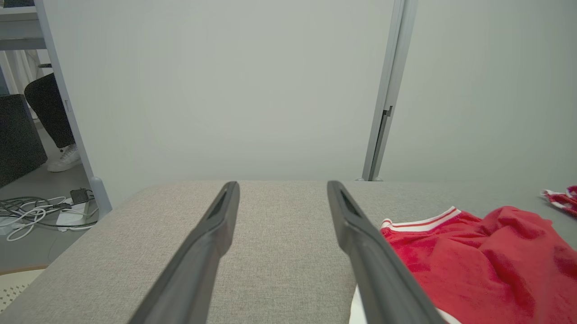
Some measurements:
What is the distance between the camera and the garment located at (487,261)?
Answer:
Estimated at 227 mm.
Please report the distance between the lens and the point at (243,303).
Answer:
Roughly 229 mm from the viewpoint.
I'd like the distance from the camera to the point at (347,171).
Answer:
Estimated at 812 mm.
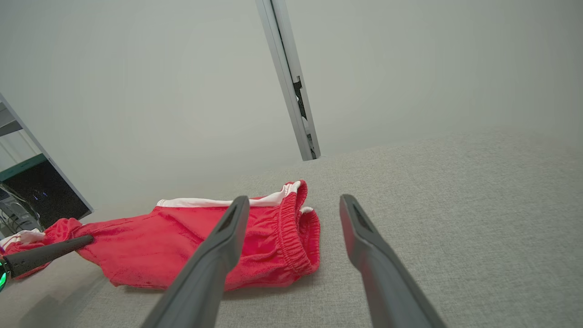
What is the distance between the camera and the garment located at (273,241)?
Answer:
Estimated at 203 mm.
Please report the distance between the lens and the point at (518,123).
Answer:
Roughly 641 mm from the viewpoint.
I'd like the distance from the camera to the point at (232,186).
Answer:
Estimated at 445 mm.
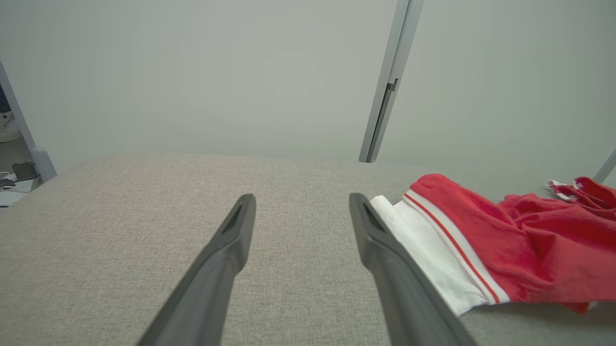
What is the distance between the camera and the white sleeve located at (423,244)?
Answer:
Estimated at 248 mm.
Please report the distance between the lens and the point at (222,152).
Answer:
Roughly 713 mm from the viewpoint.
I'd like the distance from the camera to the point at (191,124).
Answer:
Estimated at 665 mm.
